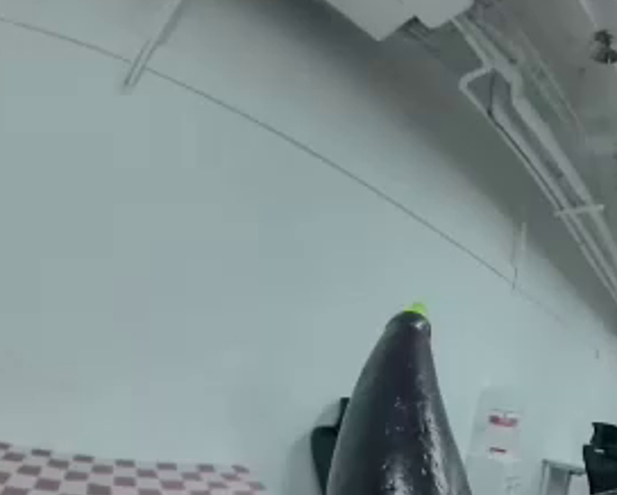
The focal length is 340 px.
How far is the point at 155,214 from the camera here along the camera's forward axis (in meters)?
1.31

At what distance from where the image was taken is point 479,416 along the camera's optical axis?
1.83 metres

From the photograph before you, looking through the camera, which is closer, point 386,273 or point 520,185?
point 386,273

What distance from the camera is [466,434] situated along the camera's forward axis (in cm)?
178.7

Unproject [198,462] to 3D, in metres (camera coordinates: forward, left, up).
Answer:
(1.128, 0.453, -0.758)

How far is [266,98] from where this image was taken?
164.1 centimetres

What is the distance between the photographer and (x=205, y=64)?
60.51 inches

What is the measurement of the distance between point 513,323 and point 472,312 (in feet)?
1.81

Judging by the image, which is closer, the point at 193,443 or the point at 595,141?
the point at 193,443

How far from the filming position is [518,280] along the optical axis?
239.1 cm

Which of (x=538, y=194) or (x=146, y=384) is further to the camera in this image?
(x=538, y=194)

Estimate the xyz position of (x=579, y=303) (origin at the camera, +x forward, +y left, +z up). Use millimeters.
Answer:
(3029, -2988, -462)

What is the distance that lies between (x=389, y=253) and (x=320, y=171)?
0.54 metres

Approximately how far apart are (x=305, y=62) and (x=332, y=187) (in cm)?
68.5

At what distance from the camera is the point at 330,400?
4.710 ft

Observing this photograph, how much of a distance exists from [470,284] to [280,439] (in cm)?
154.7

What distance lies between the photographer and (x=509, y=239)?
7.991 ft

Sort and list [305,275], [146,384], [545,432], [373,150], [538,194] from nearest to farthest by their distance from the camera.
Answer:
[146,384] → [305,275] → [373,150] → [545,432] → [538,194]

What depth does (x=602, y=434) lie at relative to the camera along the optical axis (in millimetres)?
1505

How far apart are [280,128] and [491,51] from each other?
1.17 m

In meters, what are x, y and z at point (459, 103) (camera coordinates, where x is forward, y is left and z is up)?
(2.423, -1.047, 1.128)

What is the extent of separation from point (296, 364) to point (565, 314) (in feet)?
9.76

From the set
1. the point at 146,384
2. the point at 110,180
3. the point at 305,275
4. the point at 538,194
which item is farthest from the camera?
the point at 538,194
